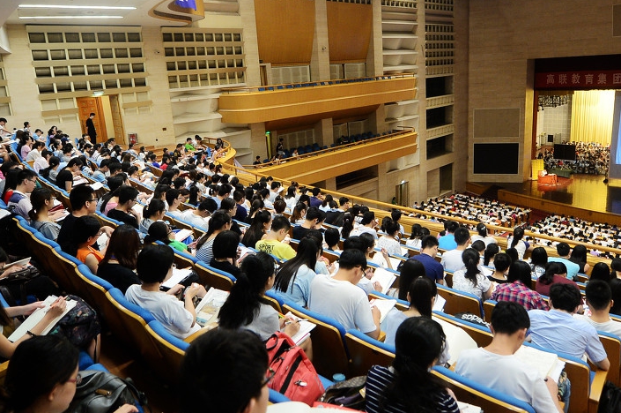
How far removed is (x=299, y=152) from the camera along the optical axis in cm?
1647

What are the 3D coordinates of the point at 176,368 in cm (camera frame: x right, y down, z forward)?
(-68, 81, 241)

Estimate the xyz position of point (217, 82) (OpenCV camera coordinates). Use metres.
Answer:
(-3.28, -4.46, 15.76)

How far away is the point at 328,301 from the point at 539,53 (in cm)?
1885

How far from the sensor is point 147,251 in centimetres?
267

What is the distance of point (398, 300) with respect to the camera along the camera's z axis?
3619 millimetres

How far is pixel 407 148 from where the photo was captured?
1944cm

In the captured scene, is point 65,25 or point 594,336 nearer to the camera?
point 594,336

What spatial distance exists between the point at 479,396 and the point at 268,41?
1602cm

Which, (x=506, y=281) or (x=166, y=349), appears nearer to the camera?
(x=166, y=349)

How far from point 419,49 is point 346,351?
1942 centimetres

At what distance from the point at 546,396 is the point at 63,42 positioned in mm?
14577

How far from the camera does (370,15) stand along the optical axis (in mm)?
18635

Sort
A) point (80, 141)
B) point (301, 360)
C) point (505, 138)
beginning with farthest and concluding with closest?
point (505, 138), point (80, 141), point (301, 360)

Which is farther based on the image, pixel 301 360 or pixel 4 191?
pixel 4 191

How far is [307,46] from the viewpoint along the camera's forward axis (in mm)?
17441

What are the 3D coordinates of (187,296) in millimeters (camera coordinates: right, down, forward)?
(-783, 554, 2981)

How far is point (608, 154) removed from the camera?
2029cm

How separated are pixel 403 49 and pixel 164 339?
68.8ft

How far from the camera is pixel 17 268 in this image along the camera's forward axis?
3.35m

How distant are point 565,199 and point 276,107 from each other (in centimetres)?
1176

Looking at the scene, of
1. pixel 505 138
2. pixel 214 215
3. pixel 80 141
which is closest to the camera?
pixel 214 215

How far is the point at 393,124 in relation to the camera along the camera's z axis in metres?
20.7
